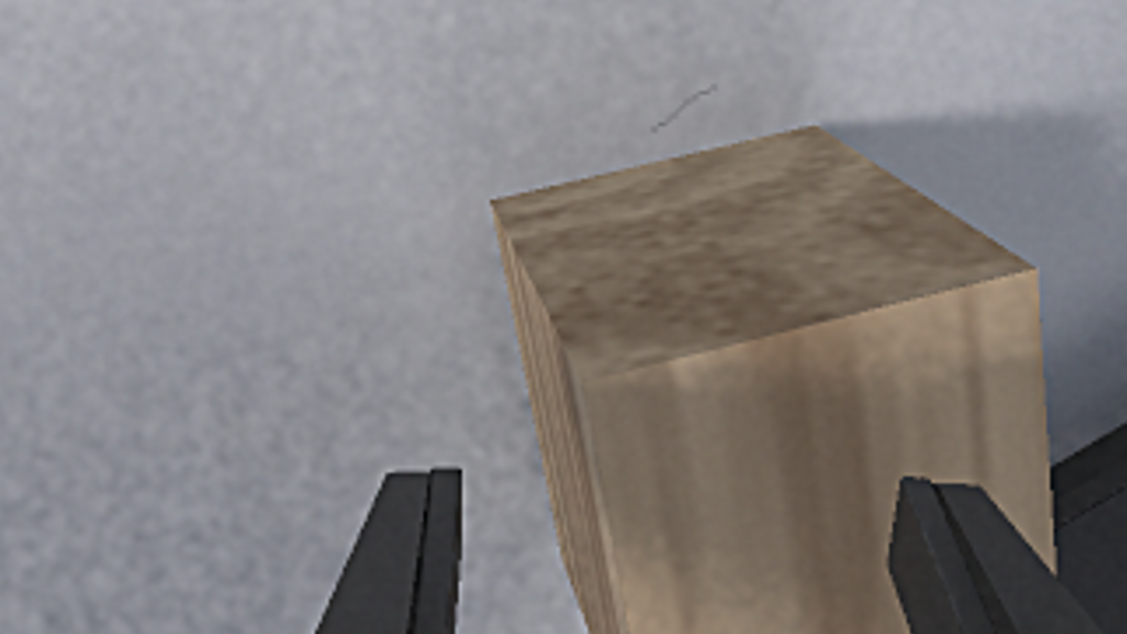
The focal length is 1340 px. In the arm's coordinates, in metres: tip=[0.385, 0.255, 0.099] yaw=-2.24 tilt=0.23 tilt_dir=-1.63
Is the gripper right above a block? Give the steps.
Block: at (764, 450)
Where the gripper would land: (627, 423)
Gap right in the image ≈ 0.011 m
Gap up in the image ≈ -0.003 m
Image right, in the arm's axes = (cos(yaw), sin(yaw)) = (cos(-2.24), sin(-2.24)) = (-0.620, -0.784)
Image up, in the arm's axes = (-sin(yaw), cos(yaw)) = (0.784, -0.620)
Move = gap right · image right + gap up · image up = 0.011 · (-0.620, -0.784) + (-0.003) · (0.784, -0.620) = (-0.009, -0.007) m
Goal = tip + move = (0.385, 0.255) + (-0.009, -0.007) = (0.376, 0.248) m
Length of the move = √((-0.009)² + (-0.007)²) = 0.011 m
Lined up (within 0.02 m)? 0.011 < 0.02, so yes
